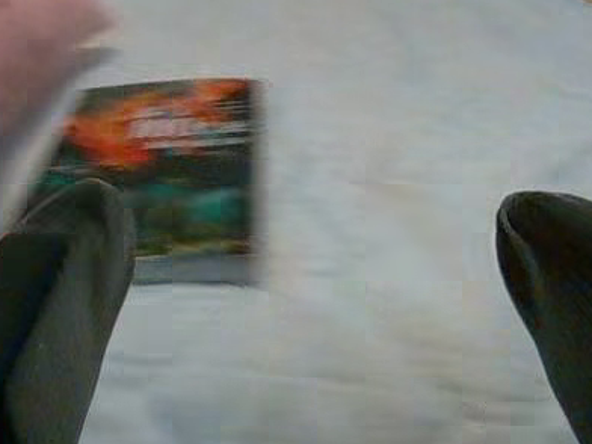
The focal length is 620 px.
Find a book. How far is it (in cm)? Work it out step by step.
Location: (163, 169)
Endpoints: (41, 180), (255, 180)
Apparent span = 255 − 41 = 214 px
Real span ≈ 13.6 cm
Distance = focal length × real span ÷ apparent span = 620 × 13.6 ÷ 214 = 39.4 cm
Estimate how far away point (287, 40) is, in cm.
62.6
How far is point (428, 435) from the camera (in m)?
0.301
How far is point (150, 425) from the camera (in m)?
0.299
